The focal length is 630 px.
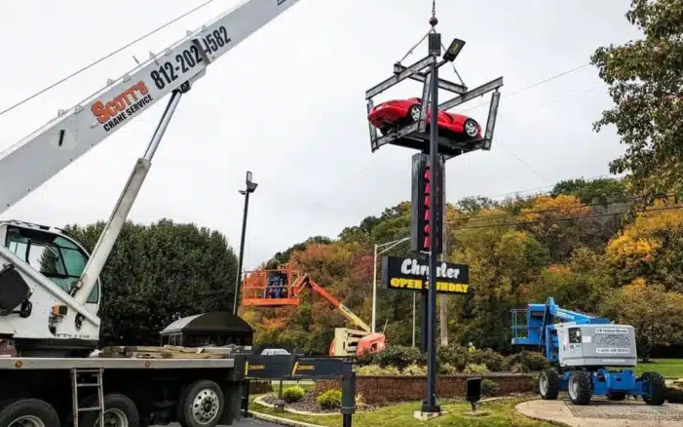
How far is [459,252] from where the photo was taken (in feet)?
149

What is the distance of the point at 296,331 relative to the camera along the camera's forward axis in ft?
175

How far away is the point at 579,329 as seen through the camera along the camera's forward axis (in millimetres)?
16094

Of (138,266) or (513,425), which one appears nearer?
(513,425)

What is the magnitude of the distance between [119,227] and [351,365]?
4.43 metres

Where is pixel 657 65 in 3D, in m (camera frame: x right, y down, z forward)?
(6.02, -2.81, 12.00)

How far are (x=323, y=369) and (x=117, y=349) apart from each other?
367cm

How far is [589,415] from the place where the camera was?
13.2m

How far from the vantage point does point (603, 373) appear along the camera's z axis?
15.8 metres

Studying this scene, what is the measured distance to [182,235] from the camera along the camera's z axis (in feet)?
121

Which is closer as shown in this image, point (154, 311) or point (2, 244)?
point (2, 244)

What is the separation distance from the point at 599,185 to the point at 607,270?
2196 cm

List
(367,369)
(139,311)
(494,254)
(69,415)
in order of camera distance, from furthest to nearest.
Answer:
(494,254) → (139,311) → (367,369) → (69,415)

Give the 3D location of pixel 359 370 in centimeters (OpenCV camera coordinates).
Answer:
(51, 453, 1819)

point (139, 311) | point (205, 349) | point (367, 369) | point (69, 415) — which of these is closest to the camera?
point (69, 415)

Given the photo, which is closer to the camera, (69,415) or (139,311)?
(69,415)

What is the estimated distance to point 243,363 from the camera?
34.8 feet

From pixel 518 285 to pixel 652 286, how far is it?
8569 mm

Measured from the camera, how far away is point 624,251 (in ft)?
149

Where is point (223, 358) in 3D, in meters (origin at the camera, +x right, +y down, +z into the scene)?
(-1.98, 2.44, 10.64)

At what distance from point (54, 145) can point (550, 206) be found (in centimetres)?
5282

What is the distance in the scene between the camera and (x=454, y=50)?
1379cm

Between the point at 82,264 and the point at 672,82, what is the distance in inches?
455
